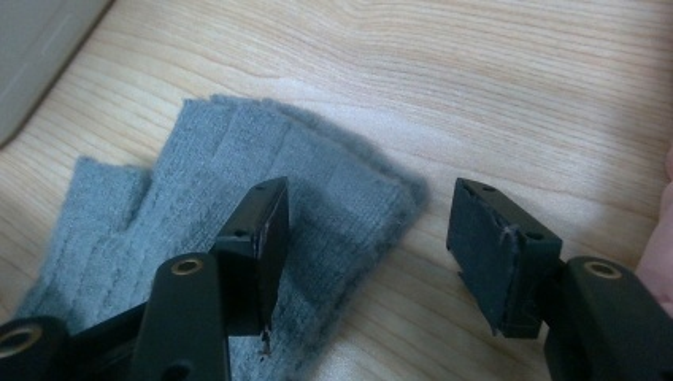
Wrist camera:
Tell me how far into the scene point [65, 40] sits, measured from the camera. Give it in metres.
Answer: approx. 0.172 m
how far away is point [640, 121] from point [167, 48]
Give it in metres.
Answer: approx. 0.190 m
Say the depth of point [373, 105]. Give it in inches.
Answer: approx. 5.1 in
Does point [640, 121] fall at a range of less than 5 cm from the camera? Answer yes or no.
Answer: no
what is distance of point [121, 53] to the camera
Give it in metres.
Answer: approx. 0.172 m
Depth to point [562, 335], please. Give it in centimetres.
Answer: approx. 6.3 cm
